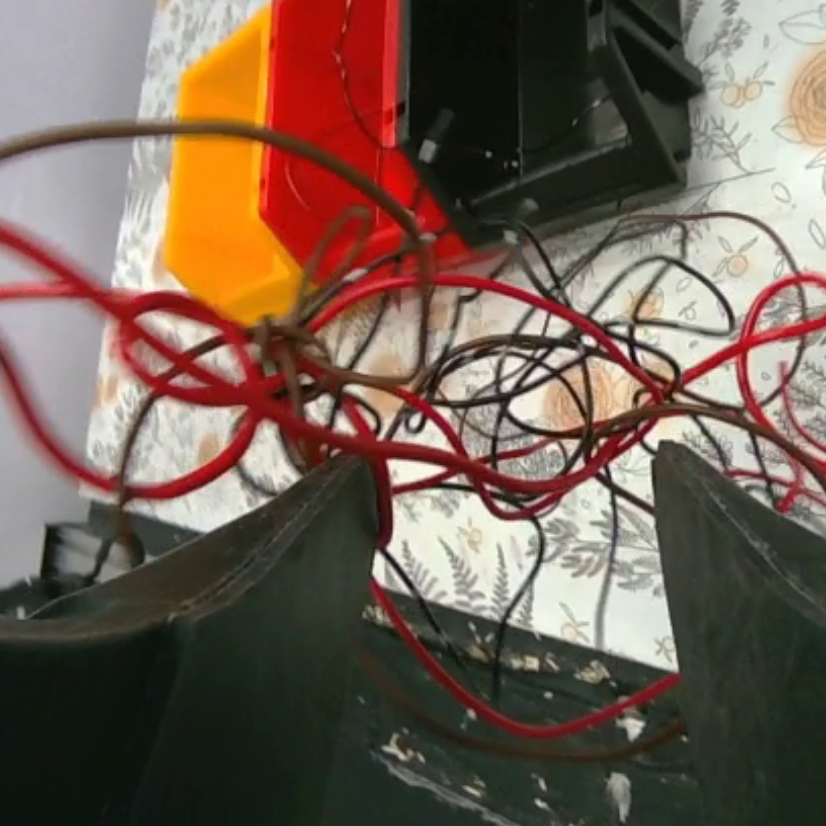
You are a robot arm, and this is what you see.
What is the fingertip distance to the black open-topped plastic bin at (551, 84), in inches? Number only.
12.2
